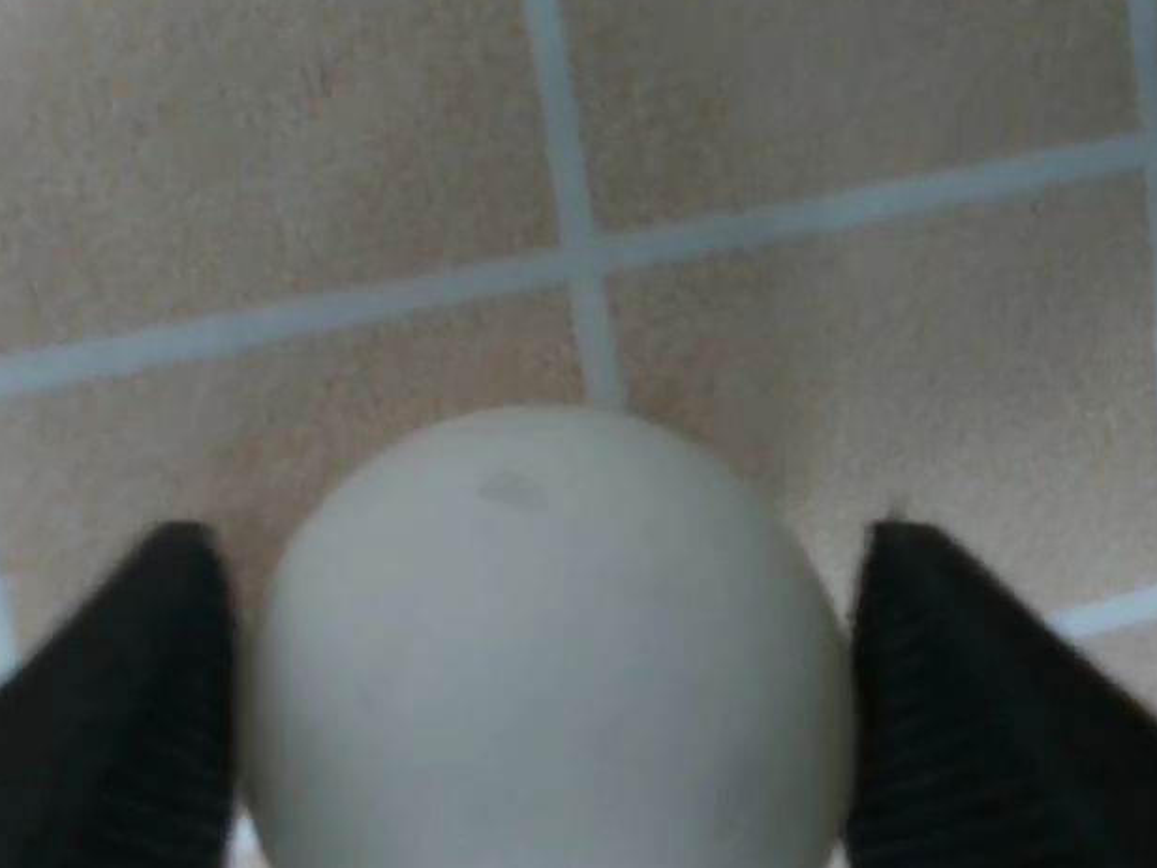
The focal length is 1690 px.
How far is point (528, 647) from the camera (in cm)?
9.8
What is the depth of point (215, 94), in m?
0.121
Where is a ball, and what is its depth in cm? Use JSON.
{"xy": [549, 694], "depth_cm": 9.7}
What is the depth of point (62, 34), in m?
0.118
